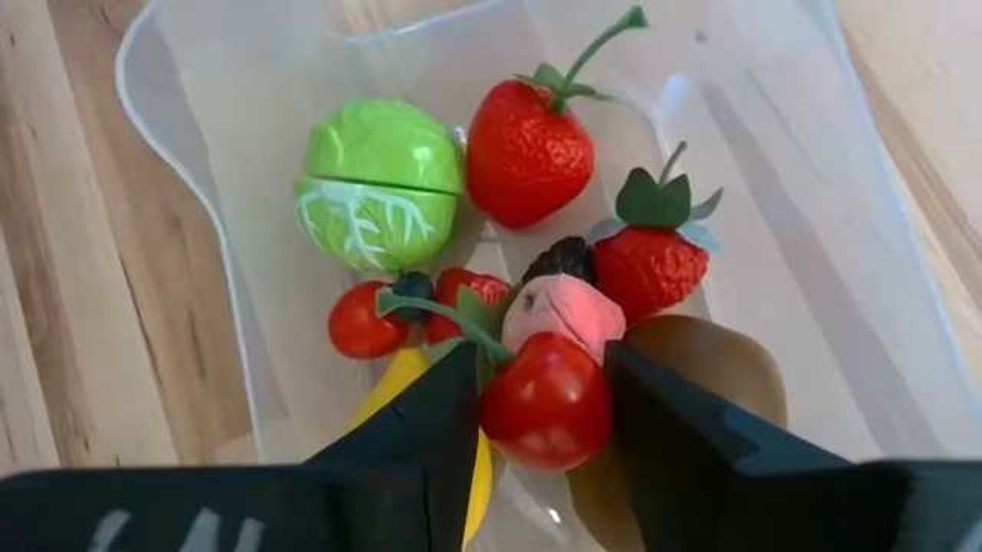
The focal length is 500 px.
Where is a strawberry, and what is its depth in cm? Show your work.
Pixel: (652, 247)
Edges: (622, 189), (696, 286)
Size in the image = sqrt((696 - 622)^2 + (286 - 189)^2) = 122 px
Physical size ≈ 3.4 cm
Depth = focal length * physical size / size in the image = 500 * 3.4 / 122 = 13.9 cm
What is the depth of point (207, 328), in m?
0.19
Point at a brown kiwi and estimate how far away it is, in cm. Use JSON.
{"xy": [697, 347], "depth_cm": 12.0}
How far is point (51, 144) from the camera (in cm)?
20.6
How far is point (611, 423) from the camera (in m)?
0.10
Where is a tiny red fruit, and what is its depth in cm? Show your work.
Pixel: (365, 336)
Edges: (346, 292), (381, 355)
Size in the image = sqrt((381 - 346)^2 + (355 - 292)^2) = 72 px
Physical size ≈ 2.2 cm
Depth = focal length * physical size / size in the image = 500 * 2.2 / 72 = 15.3 cm
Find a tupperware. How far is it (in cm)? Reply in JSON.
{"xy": [731, 78], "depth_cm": 18.2}
